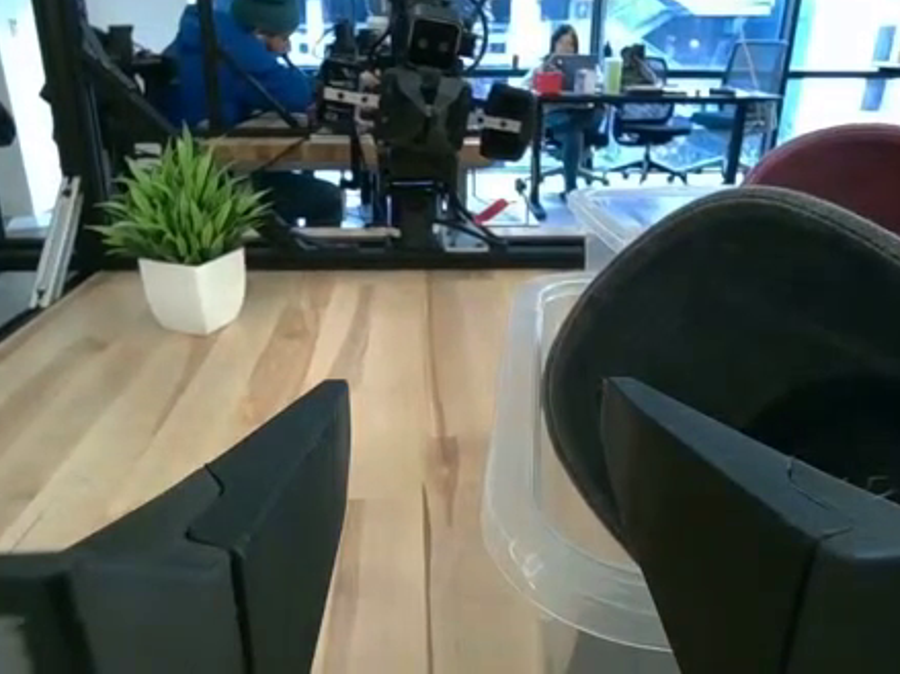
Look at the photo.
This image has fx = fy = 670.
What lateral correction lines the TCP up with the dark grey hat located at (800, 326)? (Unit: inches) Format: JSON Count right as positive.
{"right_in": 3.6}
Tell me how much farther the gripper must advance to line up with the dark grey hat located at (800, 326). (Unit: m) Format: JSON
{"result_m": 0.073}
